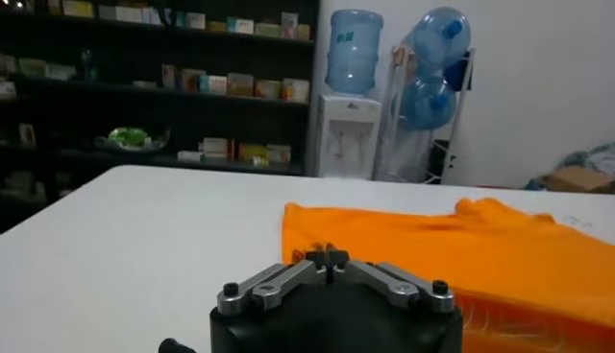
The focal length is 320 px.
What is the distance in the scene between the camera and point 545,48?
1.864 m

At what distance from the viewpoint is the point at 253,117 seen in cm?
190.5

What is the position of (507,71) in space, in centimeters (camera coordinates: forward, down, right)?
(190.1, -66.6, 121.0)

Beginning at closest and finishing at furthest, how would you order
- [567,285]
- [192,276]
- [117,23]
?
[192,276] → [567,285] → [117,23]

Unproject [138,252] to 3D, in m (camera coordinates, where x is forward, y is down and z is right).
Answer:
(0.382, 0.086, -0.205)

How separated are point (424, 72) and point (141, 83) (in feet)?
4.971

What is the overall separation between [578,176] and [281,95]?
1.867m

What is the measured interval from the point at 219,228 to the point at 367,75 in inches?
54.22

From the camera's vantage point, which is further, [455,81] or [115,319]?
[455,81]

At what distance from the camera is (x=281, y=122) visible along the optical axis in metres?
1.919

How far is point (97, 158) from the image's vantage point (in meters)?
1.704

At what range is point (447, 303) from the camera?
5.98 inches

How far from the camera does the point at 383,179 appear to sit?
198.2 cm

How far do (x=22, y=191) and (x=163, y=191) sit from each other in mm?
2004

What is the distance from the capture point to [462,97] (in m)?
1.594

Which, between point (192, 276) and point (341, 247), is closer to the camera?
point (192, 276)

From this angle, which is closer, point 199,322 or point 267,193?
point 199,322

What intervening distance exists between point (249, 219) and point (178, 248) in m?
0.120

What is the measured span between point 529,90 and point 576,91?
295mm

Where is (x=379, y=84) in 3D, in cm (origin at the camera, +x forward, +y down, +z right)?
(189.1, -57.8, 42.6)

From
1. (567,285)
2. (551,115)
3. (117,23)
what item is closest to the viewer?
(567,285)

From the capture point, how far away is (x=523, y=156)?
6.845 ft

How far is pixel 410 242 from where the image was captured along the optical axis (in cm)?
46.1
